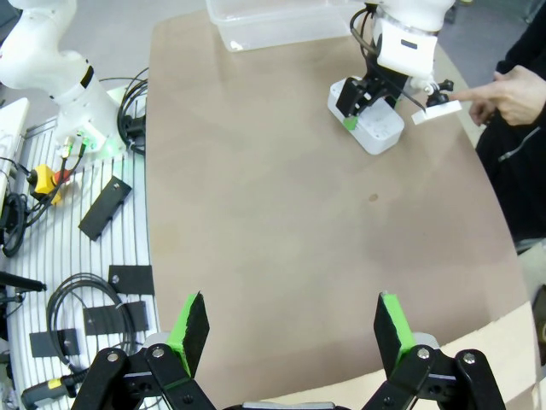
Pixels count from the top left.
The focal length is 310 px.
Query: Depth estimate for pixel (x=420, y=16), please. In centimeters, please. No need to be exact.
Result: around 26 centimeters
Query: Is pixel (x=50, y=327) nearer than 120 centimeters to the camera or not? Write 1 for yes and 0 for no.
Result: 1
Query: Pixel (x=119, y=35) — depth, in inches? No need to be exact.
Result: around 76 inches
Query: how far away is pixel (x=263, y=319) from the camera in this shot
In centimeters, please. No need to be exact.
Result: around 41 centimeters
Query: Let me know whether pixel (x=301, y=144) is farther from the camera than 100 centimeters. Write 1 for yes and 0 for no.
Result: 0
